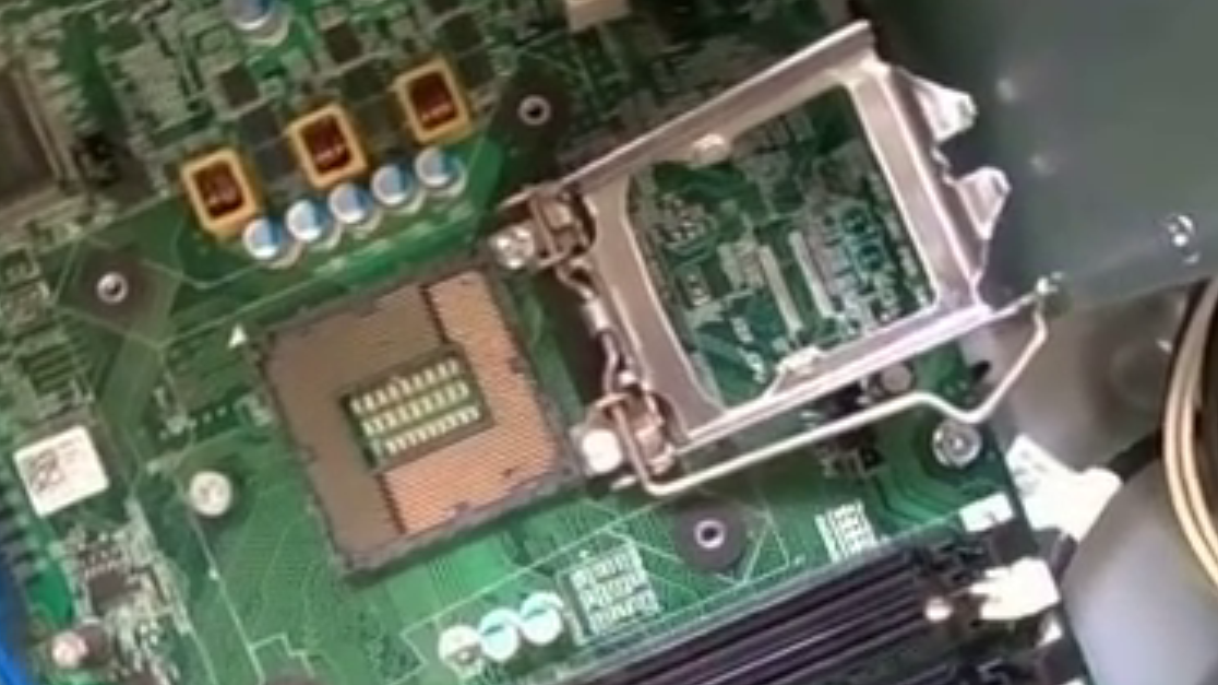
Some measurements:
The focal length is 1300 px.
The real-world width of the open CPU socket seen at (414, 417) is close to 4.0 cm.
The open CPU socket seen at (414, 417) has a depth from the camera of 21.2 cm.
